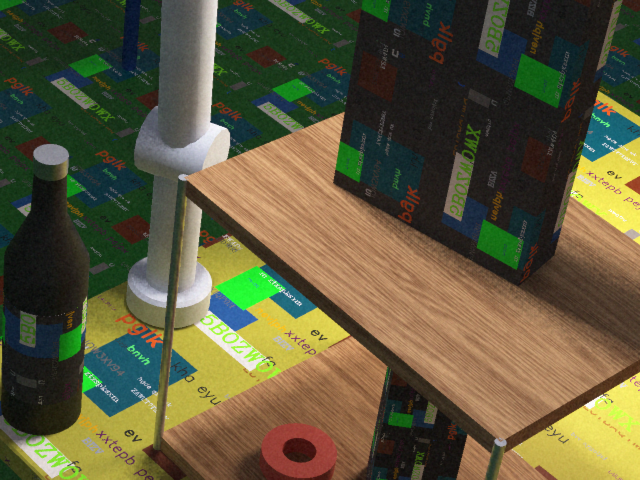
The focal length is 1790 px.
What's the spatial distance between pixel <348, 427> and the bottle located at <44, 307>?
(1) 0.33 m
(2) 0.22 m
1
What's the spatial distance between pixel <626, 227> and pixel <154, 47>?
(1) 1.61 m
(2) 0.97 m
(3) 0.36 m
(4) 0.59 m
1
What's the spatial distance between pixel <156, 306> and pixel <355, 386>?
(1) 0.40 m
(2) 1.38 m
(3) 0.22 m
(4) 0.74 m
3
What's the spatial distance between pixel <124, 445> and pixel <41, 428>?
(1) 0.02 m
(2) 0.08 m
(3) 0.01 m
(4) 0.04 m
2
